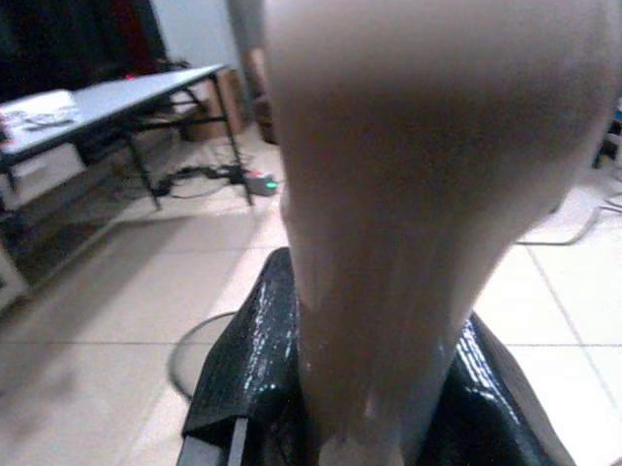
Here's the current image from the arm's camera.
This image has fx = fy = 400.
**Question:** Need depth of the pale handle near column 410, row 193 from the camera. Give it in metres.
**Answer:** It's roughly 0.050 metres from the lens.

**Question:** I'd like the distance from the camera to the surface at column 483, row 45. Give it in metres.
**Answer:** Close to 0.045 metres.

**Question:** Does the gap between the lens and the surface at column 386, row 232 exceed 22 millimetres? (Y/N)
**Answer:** Y

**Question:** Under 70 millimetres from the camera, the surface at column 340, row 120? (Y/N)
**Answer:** Y

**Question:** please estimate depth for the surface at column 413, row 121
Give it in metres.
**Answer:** The camera is 0.046 metres from the surface at column 413, row 121.

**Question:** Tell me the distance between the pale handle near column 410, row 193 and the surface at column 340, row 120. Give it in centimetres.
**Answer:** Around 1.2 centimetres, point to point.

